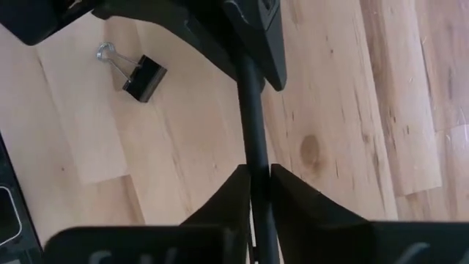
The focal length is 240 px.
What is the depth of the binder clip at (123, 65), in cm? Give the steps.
Physical size ~ 5.6 cm
Endpoints: (98, 49), (155, 87)
Size in pixels = sqrt((155 - 98)**2 + (87 - 49)**2) = 69 px
Depth = focal length * physical size / size in pixels = 240 * 5.6 / 69 = 19.5 cm
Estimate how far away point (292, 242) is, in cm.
7.3
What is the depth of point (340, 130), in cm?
20.1
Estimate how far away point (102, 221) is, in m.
0.202
